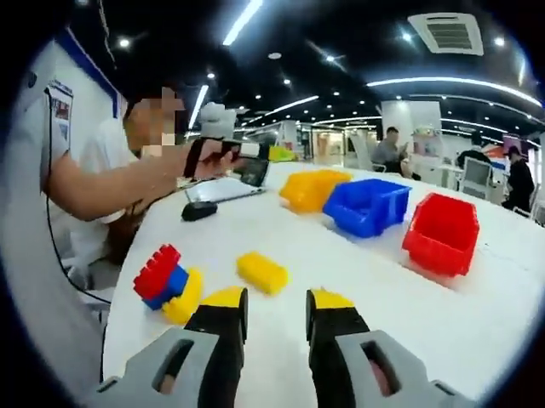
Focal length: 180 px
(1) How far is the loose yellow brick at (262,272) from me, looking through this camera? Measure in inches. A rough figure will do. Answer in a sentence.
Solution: Along the camera's viewing axis, the loose yellow brick at (262,272) is 8 inches out.
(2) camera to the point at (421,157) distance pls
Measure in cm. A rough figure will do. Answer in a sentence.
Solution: Measured from the camera, the point at (421,157) is 267 centimeters away.
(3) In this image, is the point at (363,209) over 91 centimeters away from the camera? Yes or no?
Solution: no
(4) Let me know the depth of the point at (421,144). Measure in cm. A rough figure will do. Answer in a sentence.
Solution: The depth of the point at (421,144) is 264 centimeters.
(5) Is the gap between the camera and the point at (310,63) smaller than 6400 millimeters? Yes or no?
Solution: yes
